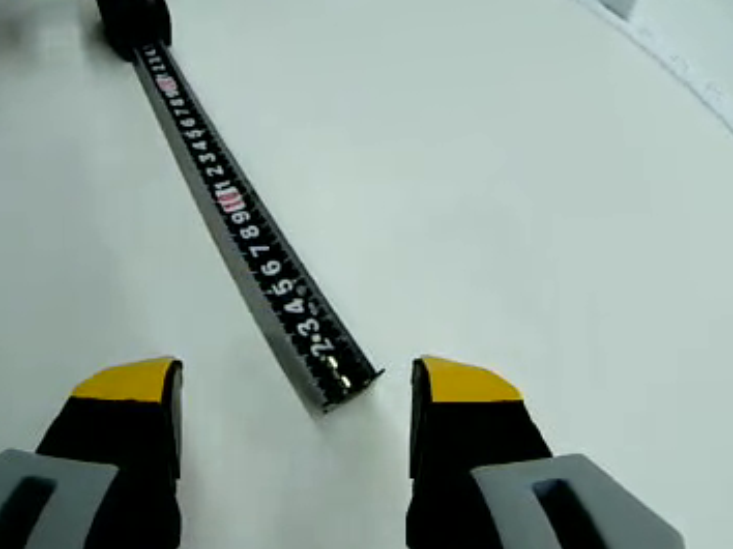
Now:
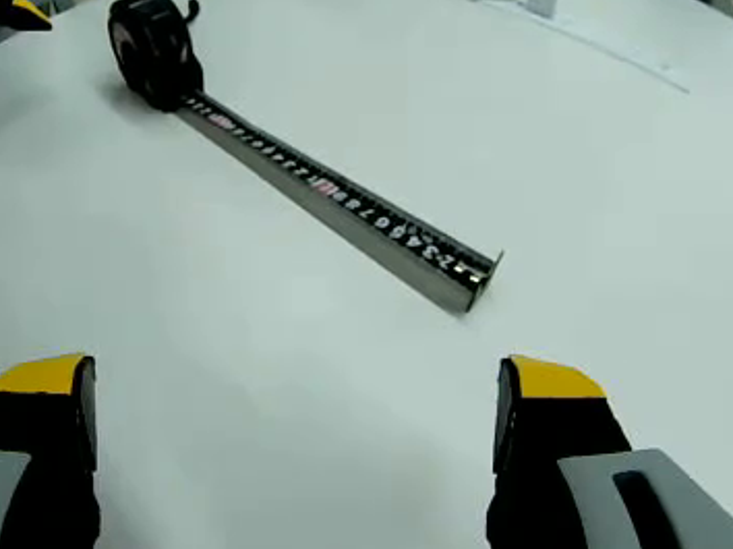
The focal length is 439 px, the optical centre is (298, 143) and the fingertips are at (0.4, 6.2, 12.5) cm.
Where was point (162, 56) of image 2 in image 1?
out of view
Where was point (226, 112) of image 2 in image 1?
[177, 74]
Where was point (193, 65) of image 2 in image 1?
[160, 10]
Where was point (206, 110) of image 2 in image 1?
[159, 67]
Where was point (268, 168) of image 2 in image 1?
[185, 156]
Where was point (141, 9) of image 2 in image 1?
out of view
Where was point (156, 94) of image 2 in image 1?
[121, 38]
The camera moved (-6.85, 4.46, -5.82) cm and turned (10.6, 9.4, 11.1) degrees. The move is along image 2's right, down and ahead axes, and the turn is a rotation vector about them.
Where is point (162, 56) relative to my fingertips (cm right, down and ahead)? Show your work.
Match in image 1: out of view, so can't triangulate
Depth by eye ≈ 30.9 cm
Right of the camera ≈ -10.1 cm
Down from the camera ≈ -6.4 cm
From the fingertips = (right, down, depth) - fingertips = (-10.1, -6.4, 30.9) - (0.4, 6.2, 12.5) = (-10.5, -12.6, 18.4) cm
Would the fingertips close on that exact spot? no
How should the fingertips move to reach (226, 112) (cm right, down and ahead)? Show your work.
Match in image 1: (177, 74)
Lens distortion: small
Corrected for the turn = (177, 74) rotated by (-10.6, -9.4, -11.1) degrees = (93, 187)
Parallax in x = 93 - 226 = -133 px
Pixels from centre = 93 - 298 = -205 px
Depth = (focal length × move right - pixels from centre × move ahead) / parallax = (439 × (-6.85) - (-205) × (-5.82)) / (-133) = (-3007.15 - 1193.1) / (-133) = -4200.25 / (-133) = 31.6 cm
Right of the camera = (x - centre x) × depth / focal length = (226 - 298) × 31.6 / 439 = -5.2 cm
Down from the camera = (y - centre y) × depth / focal length = (112 - 143) × 31.6 / 439 = -2.2 cm
From the fingertips = (right, down, depth) - fingertips = (-5.2, -2.2, 31.6) - (0.4, 6.2, 12.5) = (-5.6, -8.4, 19.1) cm
Would the fingertips close on that exact spot? no
